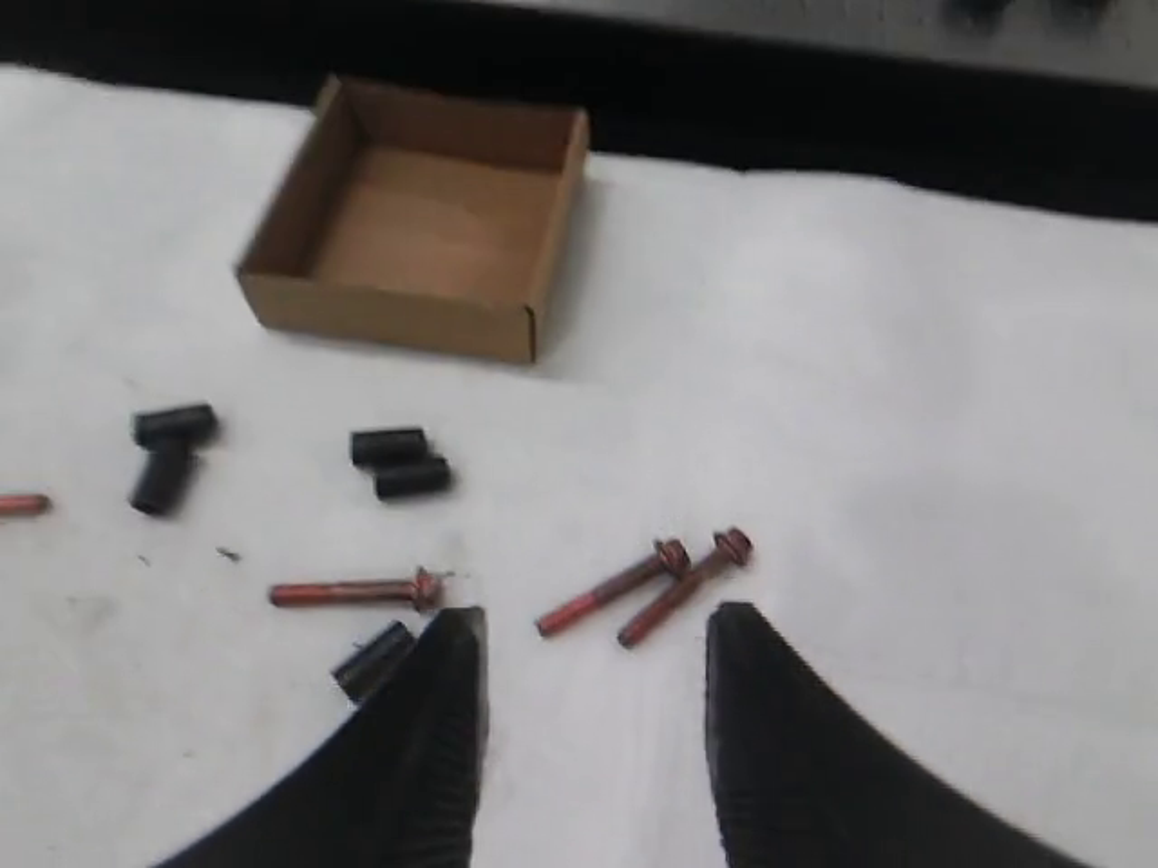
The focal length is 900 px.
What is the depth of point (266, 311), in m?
0.446
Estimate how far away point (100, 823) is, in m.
0.348
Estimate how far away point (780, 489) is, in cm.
43.4
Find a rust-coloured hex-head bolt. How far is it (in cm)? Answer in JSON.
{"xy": [733, 547], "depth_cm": 40.9}
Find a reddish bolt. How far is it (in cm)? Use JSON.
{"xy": [670, 559], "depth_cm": 39.9}
